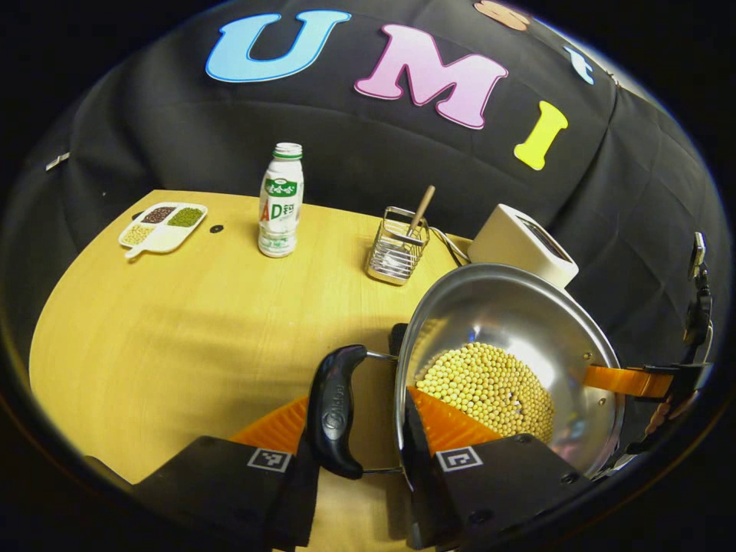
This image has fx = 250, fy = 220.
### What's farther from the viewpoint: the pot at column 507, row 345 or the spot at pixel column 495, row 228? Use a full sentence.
Between the pot at column 507, row 345 and the spot at pixel column 495, row 228, the more distant from the lens is the spot at pixel column 495, row 228.

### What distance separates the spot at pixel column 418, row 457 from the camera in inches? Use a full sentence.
As far as I can tell, the spot at pixel column 418, row 457 is 2.7 in from the camera.

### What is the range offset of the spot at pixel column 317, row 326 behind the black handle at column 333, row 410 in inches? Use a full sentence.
The additional distance from the camera to the spot at pixel column 317, row 326, beyond the black handle at column 333, row 410, is 8.7 in.

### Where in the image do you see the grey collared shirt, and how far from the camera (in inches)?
No grey collared shirt in view, so I can't say.

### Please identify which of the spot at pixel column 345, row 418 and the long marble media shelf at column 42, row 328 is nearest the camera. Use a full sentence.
I don't see the long marble media shelf anywhere in the frame.

